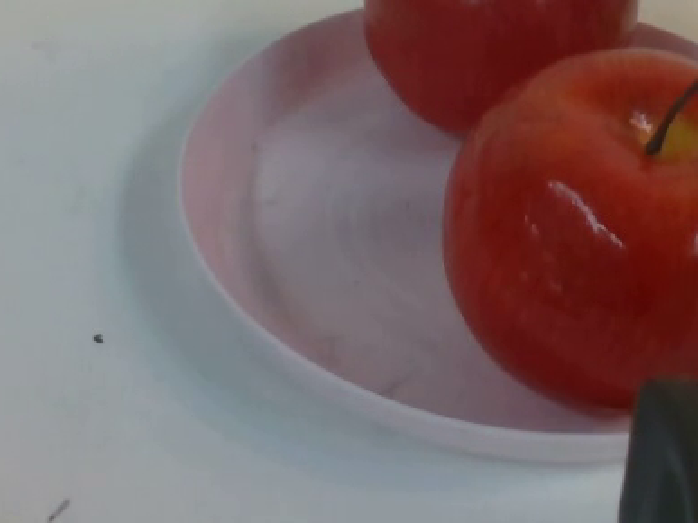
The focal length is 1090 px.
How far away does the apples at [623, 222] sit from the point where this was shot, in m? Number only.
0.221

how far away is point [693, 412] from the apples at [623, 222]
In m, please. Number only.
0.123

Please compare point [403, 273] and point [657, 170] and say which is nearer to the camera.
point [657, 170]

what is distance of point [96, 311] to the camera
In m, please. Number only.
0.291

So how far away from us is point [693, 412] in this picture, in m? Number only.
0.102

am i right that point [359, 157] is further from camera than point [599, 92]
Yep

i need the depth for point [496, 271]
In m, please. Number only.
0.238

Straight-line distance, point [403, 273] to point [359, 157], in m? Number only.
0.051

